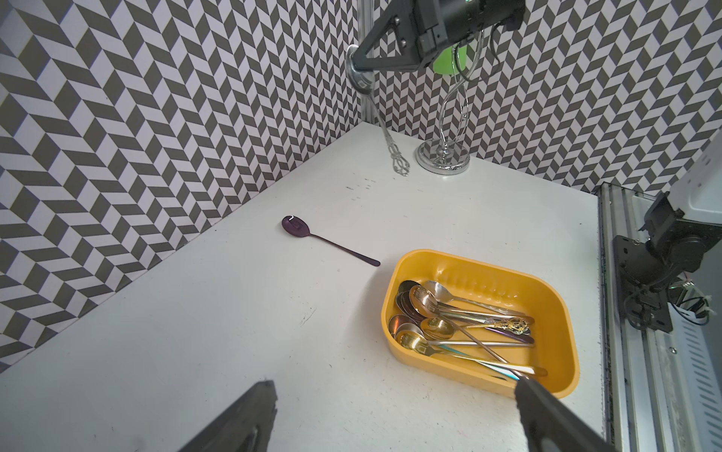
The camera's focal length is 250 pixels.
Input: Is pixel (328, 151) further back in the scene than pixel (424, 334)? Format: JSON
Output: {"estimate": true}
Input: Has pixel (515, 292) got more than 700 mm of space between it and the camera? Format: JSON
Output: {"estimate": false}
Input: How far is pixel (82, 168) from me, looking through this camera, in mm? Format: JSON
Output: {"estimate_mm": 342}
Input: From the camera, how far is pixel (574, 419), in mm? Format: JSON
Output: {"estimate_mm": 69}
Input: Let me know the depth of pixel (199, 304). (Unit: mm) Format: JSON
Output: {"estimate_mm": 404}
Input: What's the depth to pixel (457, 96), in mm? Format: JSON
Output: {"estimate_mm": 712}
